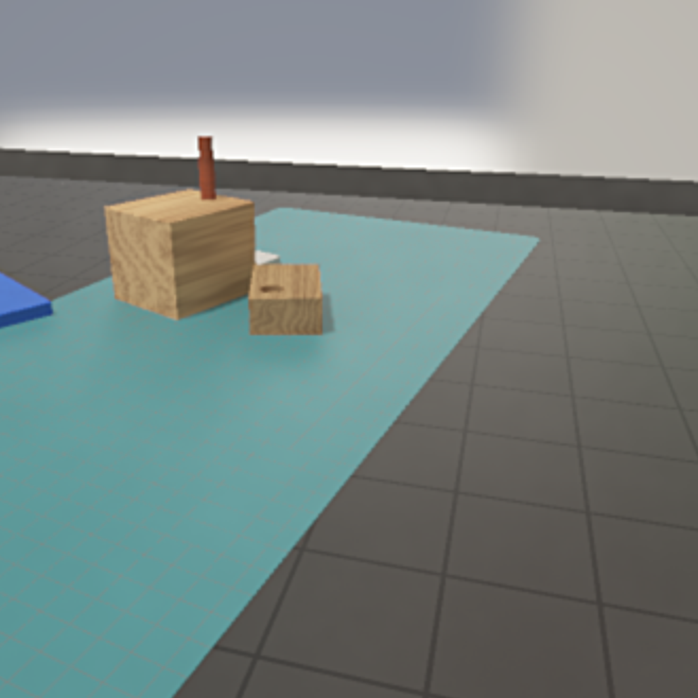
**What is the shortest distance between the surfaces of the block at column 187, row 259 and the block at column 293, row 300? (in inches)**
0.3 inches.

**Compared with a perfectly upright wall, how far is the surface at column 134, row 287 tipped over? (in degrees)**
0°.

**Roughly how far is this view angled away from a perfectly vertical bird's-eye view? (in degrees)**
66°.

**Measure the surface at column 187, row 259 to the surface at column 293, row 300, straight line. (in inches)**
3.0 inches.

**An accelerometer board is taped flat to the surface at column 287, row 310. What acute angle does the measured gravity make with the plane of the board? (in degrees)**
0°.

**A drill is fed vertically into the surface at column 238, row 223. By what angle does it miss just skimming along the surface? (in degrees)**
0°.

